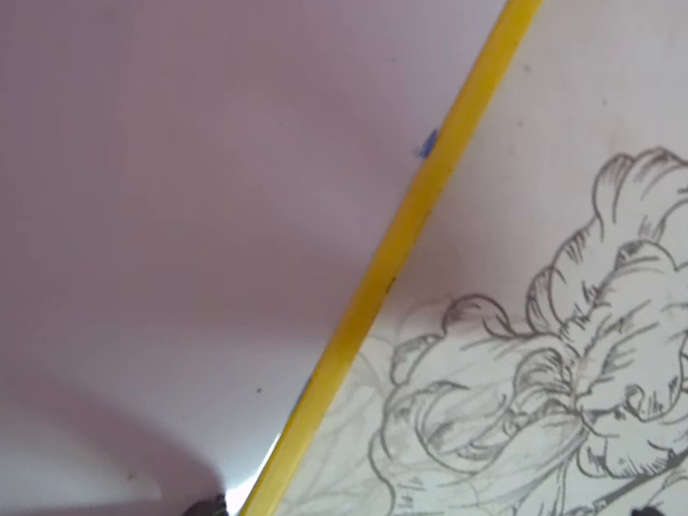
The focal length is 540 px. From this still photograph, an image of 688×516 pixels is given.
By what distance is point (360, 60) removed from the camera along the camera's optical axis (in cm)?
9.0

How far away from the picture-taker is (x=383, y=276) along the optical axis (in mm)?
102

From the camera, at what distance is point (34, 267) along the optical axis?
89mm

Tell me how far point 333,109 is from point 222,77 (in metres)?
0.018

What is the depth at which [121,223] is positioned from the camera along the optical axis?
0.295 feet

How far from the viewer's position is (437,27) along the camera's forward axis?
0.300 feet

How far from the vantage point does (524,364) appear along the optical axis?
11.6 centimetres

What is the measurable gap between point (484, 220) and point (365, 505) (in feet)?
0.197

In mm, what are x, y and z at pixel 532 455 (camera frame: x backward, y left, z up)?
(-123, -44, -43)

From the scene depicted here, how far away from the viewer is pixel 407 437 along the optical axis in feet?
0.372

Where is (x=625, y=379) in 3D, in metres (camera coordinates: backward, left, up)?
(-0.124, -0.069, -0.028)

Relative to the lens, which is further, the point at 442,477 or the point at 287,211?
the point at 442,477

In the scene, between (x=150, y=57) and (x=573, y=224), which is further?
(x=573, y=224)

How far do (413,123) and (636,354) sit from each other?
7.8cm

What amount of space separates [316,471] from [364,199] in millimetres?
51

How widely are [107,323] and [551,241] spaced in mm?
82

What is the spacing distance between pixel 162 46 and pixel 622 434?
0.127 m

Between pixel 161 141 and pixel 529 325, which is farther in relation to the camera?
pixel 529 325

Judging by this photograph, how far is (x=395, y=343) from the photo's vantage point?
0.350 feet

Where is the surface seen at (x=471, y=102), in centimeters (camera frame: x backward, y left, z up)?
(-9.6, -2.4, 2.7)

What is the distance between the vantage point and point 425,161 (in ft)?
0.320
